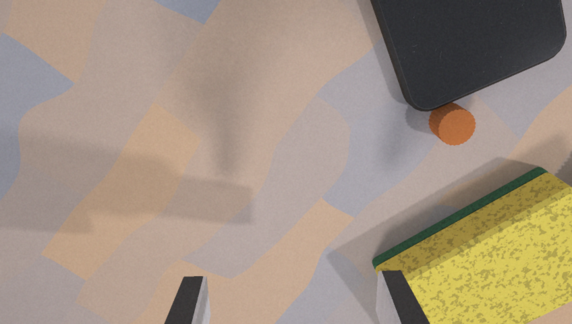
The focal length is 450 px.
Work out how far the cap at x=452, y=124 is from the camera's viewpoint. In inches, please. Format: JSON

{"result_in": 7.8}

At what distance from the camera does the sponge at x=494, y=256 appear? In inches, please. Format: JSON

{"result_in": 8.2}

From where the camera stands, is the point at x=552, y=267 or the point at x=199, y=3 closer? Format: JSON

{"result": "point at x=199, y=3"}

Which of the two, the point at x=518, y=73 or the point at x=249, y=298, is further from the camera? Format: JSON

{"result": "point at x=249, y=298"}

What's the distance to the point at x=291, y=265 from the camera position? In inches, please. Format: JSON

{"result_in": 9.2}

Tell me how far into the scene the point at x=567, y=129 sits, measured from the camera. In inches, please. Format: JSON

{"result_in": 8.5}

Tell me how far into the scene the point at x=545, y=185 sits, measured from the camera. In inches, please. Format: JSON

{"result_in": 8.2}

